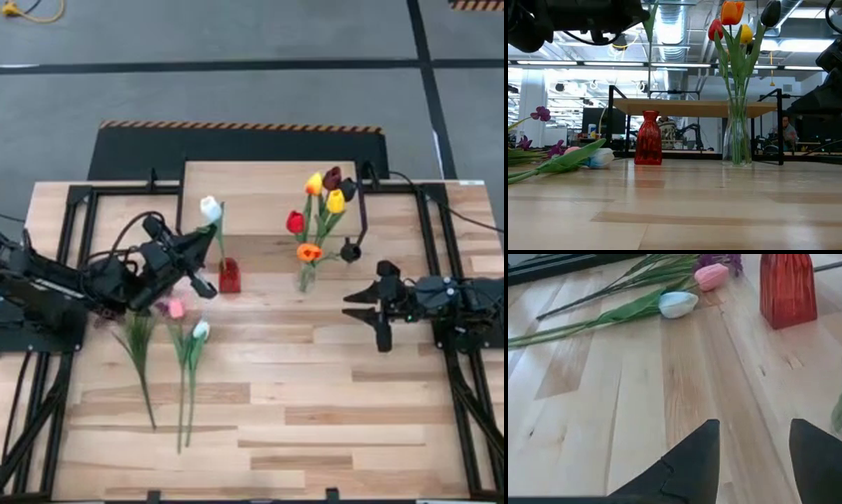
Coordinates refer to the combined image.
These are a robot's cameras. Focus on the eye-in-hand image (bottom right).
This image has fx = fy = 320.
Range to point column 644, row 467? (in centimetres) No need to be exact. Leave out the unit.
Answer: 24
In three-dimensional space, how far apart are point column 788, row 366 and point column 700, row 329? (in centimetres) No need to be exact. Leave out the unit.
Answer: 13
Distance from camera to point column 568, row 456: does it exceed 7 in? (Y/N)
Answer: Y
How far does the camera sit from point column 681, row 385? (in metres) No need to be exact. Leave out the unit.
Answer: 0.31
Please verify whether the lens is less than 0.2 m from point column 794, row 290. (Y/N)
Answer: N
